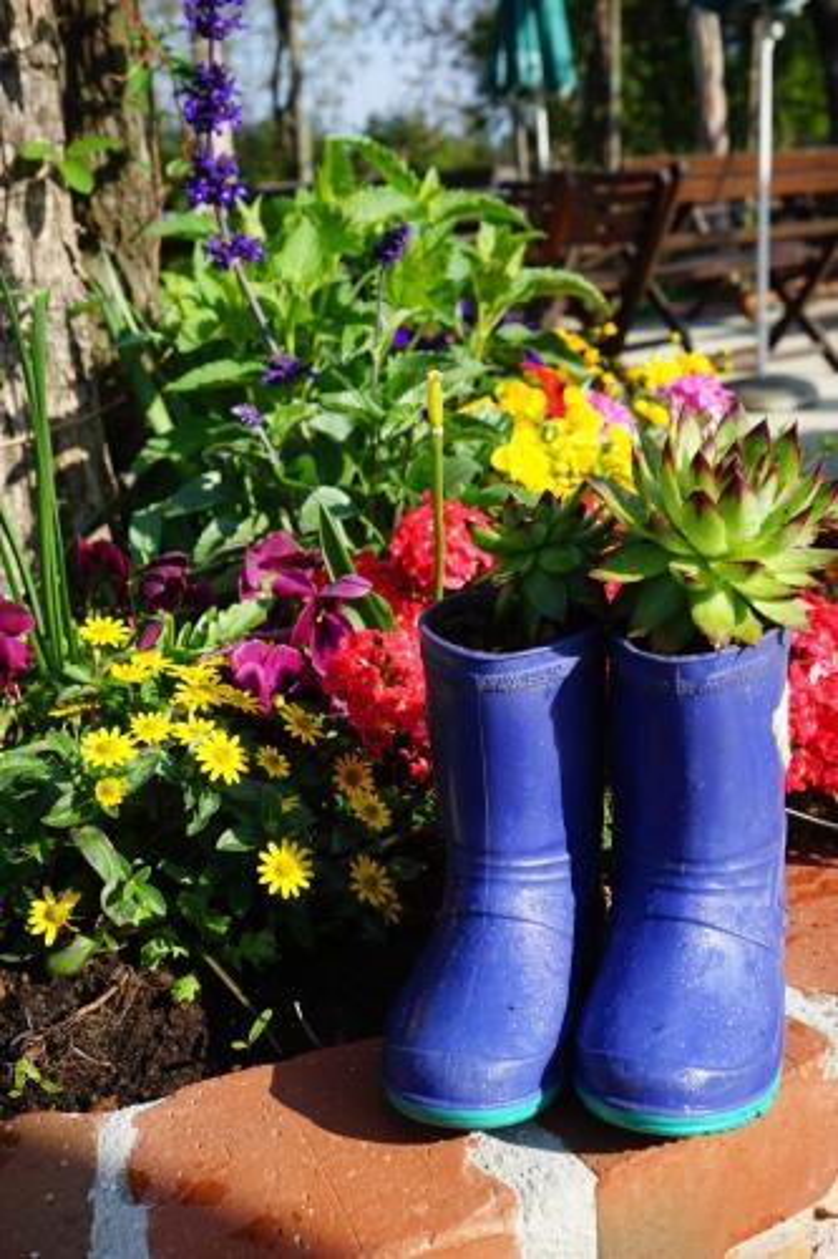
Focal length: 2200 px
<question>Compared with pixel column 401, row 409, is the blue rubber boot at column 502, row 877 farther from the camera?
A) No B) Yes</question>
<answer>A</answer>
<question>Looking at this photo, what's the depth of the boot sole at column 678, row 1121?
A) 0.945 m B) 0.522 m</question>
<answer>A</answer>
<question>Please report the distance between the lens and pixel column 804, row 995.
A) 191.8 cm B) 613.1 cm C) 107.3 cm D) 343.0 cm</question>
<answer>C</answer>
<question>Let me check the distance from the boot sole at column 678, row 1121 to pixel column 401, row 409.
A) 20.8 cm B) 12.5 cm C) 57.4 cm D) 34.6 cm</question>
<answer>C</answer>
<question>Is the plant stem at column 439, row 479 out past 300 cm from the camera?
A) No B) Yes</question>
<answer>A</answer>
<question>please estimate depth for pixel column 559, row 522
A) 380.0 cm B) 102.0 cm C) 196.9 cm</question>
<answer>B</answer>
